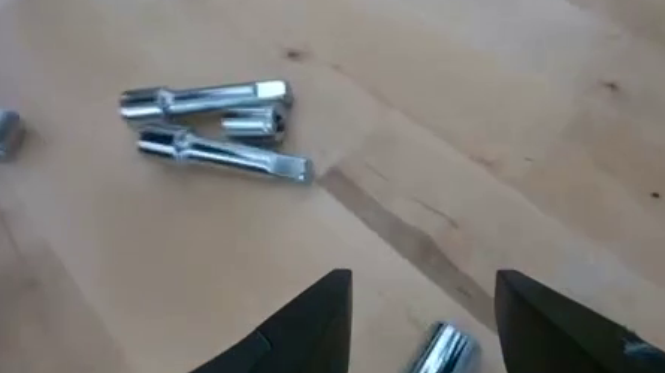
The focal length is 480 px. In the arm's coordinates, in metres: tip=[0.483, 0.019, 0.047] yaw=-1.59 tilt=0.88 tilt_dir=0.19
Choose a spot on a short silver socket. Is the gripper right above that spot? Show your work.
Short silver socket: pixel (434, 367)
Going straight down, the gripper lands at: (447, 322)
Error right in the image ~ -0.005 m
Error up in the image ~ -0.012 m
Image right, in the arm's axes = (cos(yaw), sin(yaw)) = (cos(-1.59), sin(-1.59)) = (-0.019, -1.000)
Image up, in the arm's axes = (-sin(yaw), cos(yaw)) = (1.000, -0.019)
Move = error right * image right + error up * image up = -0.005 * (-0.019, -1.000) + (-0.012) * (1.000, -0.019) = (-0.012, 0.005) m
New position = tip + move = (0.483, 0.019) + (-0.012, 0.005) = (0.471, 0.024) m
Distance to move = sqrt((-0.012)**2 + 0.005**2) = 0.013 m
Lined up (within 0.02 m)? 0.013 < 0.02, so yes
